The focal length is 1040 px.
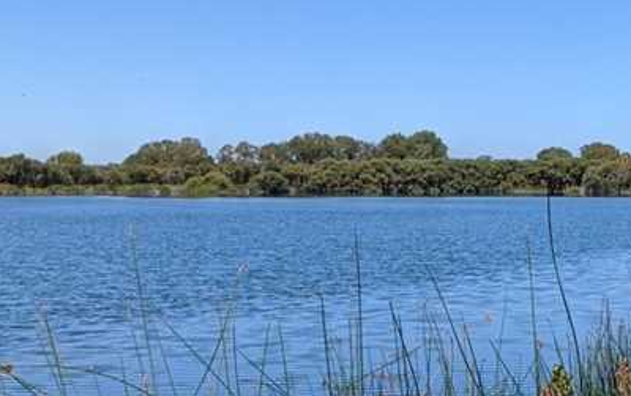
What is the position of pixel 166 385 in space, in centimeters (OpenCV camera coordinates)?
(-122, 156, 886)

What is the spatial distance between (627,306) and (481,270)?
6.68 meters

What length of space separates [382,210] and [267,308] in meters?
46.5

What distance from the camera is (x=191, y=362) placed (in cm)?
1031

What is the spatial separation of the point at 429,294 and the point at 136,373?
684 cm

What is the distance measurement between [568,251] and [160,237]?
44.9 feet

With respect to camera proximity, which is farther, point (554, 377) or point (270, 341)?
point (270, 341)

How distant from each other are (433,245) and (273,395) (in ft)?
68.8

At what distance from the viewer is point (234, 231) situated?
1497 inches

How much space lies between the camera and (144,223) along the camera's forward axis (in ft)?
146

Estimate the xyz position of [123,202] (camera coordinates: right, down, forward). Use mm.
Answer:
(-14448, 364, 81652)

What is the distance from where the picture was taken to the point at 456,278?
19.0 meters

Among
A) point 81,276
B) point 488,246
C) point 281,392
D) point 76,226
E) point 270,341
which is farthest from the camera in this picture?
point 76,226

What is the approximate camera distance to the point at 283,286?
1825 cm

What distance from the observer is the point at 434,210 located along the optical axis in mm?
60668

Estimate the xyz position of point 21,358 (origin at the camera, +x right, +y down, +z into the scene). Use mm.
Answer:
(-3013, 1667, 11220)

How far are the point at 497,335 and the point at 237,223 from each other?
110 feet

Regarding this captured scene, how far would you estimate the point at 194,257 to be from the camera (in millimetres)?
24750

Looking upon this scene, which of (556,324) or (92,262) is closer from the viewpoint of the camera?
(556,324)

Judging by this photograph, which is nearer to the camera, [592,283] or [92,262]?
[592,283]

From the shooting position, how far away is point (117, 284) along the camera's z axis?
19.0 metres

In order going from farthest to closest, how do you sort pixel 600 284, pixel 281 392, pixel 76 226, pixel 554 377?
1. pixel 76 226
2. pixel 600 284
3. pixel 281 392
4. pixel 554 377

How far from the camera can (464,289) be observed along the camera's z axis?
17.1 meters
